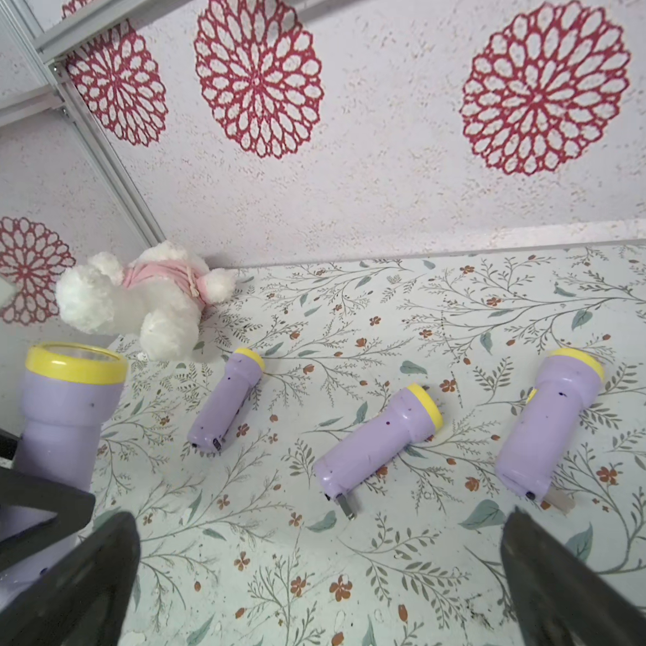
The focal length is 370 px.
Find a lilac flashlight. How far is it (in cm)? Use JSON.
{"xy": [409, 420], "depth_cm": 32.8}
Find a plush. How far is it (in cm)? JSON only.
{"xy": [150, 297], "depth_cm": 56.8}
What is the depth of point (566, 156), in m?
0.46
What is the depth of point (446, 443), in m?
0.34
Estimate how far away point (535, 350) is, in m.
0.38
